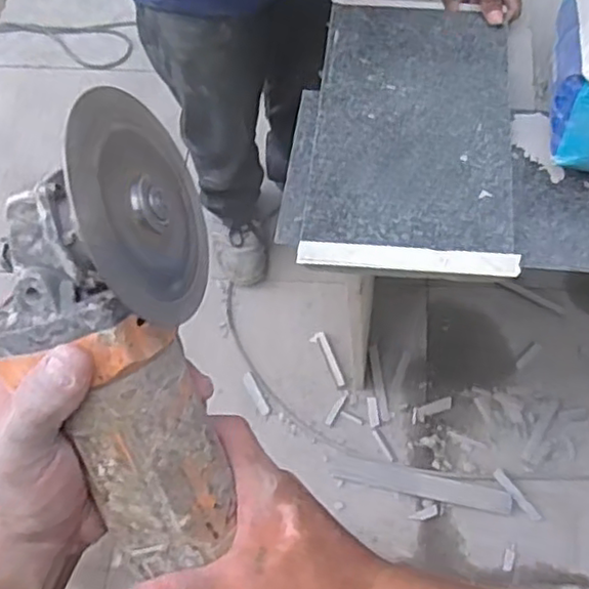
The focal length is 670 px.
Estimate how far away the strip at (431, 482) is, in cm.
132.5
